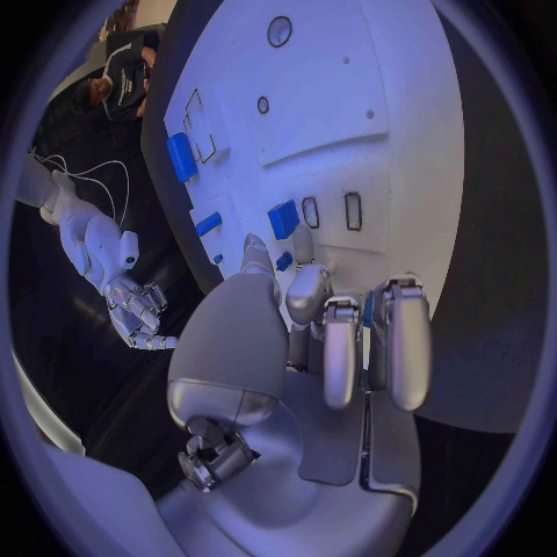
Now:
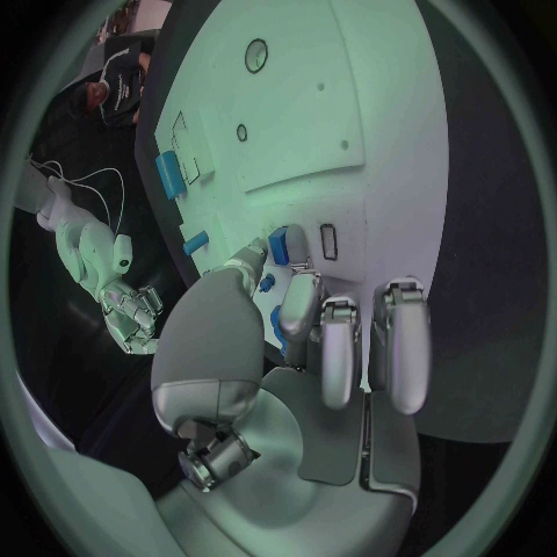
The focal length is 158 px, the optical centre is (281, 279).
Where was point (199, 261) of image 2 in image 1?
[209, 245]
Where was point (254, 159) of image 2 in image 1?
[276, 131]
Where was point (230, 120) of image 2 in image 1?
[250, 93]
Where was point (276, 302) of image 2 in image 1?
[289, 283]
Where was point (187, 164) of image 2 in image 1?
[201, 142]
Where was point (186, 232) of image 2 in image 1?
[196, 216]
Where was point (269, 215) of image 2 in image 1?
[290, 187]
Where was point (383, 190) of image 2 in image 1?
[406, 160]
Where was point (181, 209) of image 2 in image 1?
[191, 193]
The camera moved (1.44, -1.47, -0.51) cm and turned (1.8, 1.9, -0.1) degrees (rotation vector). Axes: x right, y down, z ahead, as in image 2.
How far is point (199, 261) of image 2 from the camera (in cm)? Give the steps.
In image 1: (209, 245)
Lens distortion: too large to triangulate
Estimated depth ≈ 29.1 cm
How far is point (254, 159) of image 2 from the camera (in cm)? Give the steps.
In image 1: (276, 131)
Lens distortion: too large to triangulate
Estimated depth ≈ 11.7 cm
